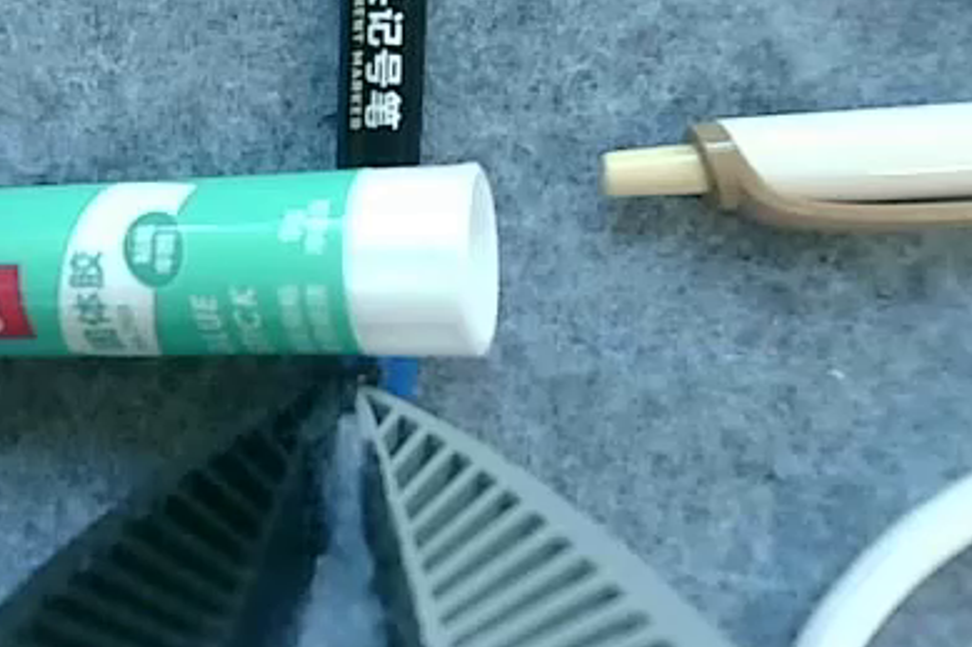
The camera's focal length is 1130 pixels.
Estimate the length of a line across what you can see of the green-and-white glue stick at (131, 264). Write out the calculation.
Real size ≈ 1.9 cm
Opposite edges: (128, 186), (135, 356)
Size in the image = √((135 - 128)² + (356 - 186)²) = 170 px
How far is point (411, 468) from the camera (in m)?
0.12
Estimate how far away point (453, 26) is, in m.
0.14
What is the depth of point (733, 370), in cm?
13.5
